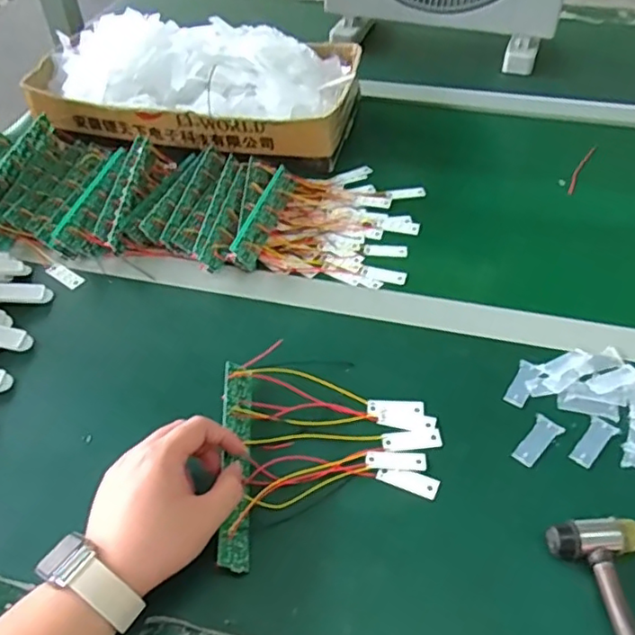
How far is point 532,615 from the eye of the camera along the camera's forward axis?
399 mm

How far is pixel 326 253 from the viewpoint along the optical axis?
0.658 meters

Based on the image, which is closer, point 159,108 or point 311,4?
point 159,108

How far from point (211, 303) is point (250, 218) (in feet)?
0.388

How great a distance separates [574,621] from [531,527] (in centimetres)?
6.5

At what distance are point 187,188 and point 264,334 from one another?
0.243 metres

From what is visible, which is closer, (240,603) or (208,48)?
(240,603)

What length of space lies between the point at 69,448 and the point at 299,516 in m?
0.197

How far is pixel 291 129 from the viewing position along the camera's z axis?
0.726 metres

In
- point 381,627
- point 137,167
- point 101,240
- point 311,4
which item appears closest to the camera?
point 381,627

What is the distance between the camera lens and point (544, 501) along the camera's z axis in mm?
447

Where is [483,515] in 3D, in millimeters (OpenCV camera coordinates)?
(123, 147, 439)

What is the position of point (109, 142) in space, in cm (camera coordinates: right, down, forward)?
(-26.9, -22.6, 78.8)

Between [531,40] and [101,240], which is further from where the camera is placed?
[531,40]

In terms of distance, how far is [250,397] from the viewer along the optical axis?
0.512 meters

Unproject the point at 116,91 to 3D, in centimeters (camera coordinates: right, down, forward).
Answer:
(-25.5, -28.7, 77.5)

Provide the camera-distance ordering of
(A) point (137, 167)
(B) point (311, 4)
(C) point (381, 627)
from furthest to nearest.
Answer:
(B) point (311, 4) > (A) point (137, 167) > (C) point (381, 627)

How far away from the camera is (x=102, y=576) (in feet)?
1.187

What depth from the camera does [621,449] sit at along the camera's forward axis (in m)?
0.472

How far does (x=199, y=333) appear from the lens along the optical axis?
54.8cm

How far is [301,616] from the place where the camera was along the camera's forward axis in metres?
0.395

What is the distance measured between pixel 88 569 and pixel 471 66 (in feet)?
2.857

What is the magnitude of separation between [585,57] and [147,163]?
0.731 metres
